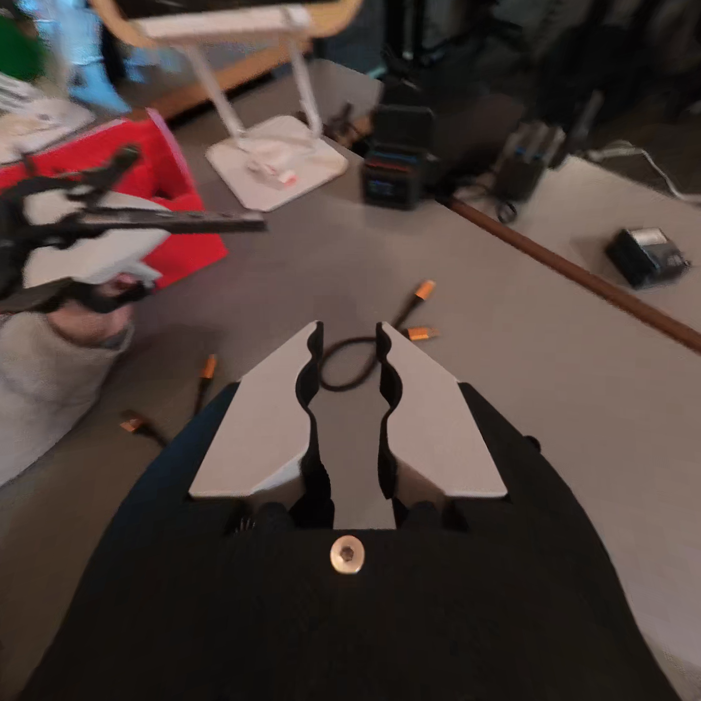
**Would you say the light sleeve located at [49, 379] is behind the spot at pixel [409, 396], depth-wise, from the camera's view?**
yes

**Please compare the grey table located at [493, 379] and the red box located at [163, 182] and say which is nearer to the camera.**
Looks like the grey table.

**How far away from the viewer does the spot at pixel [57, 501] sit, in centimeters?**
Its depth is about 26.8 cm.

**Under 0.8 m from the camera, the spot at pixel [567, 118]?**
no

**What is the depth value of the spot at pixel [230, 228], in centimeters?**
Approximately 19.2 cm.

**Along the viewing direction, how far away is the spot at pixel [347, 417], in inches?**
Somewhere near 10.6 in.

